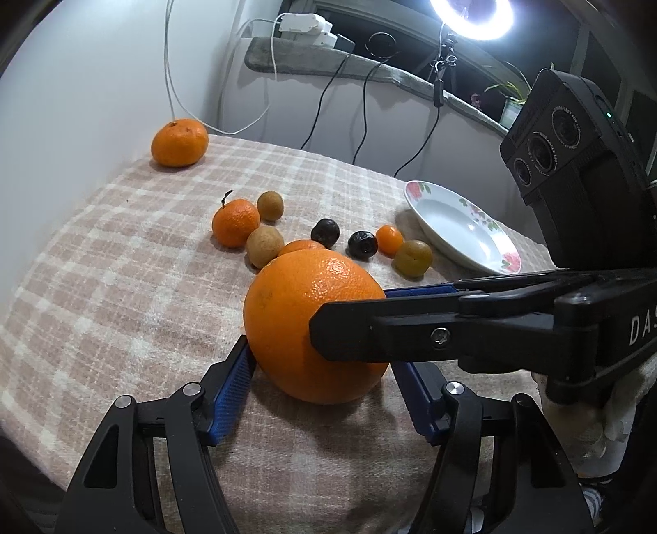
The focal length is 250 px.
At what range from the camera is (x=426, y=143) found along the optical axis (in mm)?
491

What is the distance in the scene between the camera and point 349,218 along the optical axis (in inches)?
9.93

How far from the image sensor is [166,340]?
115 mm

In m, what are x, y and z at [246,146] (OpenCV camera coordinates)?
(-0.114, -0.185, 0.324)

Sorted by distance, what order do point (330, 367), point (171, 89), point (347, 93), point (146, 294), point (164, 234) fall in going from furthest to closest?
point (347, 93), point (171, 89), point (164, 234), point (146, 294), point (330, 367)

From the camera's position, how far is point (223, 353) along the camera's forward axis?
12.2cm

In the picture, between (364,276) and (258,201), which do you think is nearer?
(364,276)

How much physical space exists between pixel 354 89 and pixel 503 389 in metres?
0.55

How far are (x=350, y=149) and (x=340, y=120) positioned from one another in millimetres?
74

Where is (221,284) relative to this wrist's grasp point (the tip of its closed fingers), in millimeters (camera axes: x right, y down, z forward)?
(-65, -27, 22)

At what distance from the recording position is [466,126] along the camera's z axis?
442 mm

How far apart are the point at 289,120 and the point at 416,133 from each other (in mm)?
283

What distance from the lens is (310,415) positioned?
11.1cm

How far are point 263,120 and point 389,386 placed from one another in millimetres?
551

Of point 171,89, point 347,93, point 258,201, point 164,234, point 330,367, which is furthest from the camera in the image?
point 347,93

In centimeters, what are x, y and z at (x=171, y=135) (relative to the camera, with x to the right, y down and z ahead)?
(-17.0, -15.3, 21.3)

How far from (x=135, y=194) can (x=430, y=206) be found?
350 millimetres

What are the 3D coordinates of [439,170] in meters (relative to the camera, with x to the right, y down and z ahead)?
(0.280, -0.249, 0.532)

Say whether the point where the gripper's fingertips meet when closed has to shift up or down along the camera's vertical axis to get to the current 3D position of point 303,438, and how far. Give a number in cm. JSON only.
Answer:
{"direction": "down", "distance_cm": 4.4}

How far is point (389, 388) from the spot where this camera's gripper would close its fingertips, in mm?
50

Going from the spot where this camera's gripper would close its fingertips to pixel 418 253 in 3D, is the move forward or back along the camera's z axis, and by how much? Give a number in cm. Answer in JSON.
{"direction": "forward", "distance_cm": 6.9}

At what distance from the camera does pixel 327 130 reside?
0.49 m

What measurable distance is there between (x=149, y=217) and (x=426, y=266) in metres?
0.24

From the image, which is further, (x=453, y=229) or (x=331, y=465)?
(x=453, y=229)

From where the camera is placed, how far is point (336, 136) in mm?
498

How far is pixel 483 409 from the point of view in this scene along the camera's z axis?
2.50 inches
